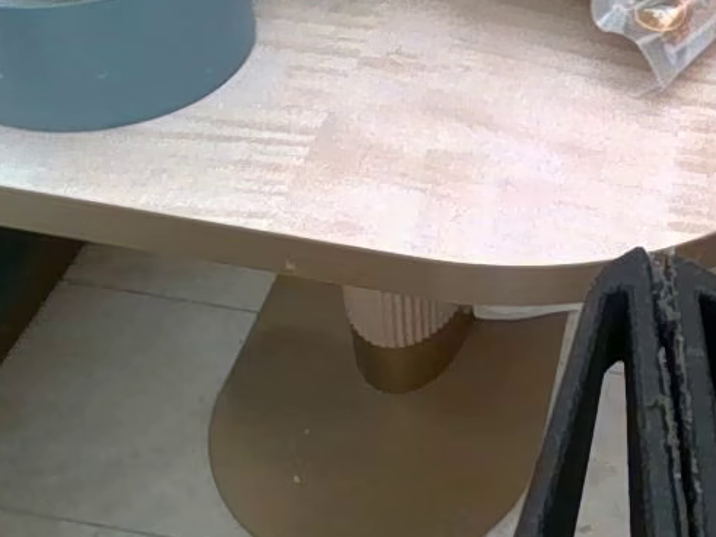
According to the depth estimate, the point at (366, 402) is 1122 mm from the camera.
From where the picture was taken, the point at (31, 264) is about 1229 mm away.
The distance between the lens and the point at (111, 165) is 354 mm.
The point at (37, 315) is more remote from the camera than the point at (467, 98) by 906 mm.
